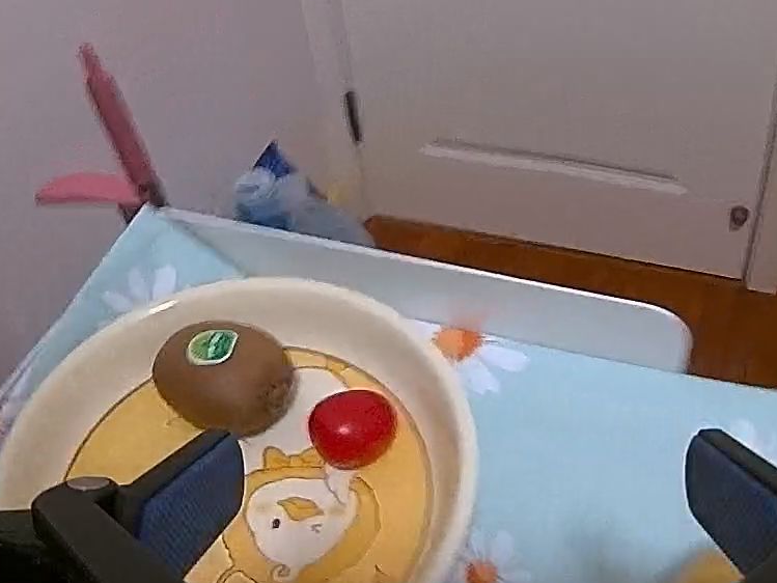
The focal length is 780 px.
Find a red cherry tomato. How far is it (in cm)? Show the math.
Location: (353, 428)
Edges: (312, 442), (399, 413)
Apparent span = sqrt((399 - 312)^2 + (442 - 413)^2) = 92 px
Actual span: about 3.6 cm
Distance from the camera = focal length * actual span / apparent span = 780 * 3.6 / 92 = 30.5 cm
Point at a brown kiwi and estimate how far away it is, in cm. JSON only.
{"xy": [223, 377], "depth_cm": 29.8}
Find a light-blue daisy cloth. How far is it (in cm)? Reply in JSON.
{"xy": [605, 428], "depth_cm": 31.3}
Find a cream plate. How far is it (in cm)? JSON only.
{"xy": [294, 299], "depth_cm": 34.3}
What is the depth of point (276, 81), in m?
1.291
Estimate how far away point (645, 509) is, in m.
0.283
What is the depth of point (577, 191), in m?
1.391
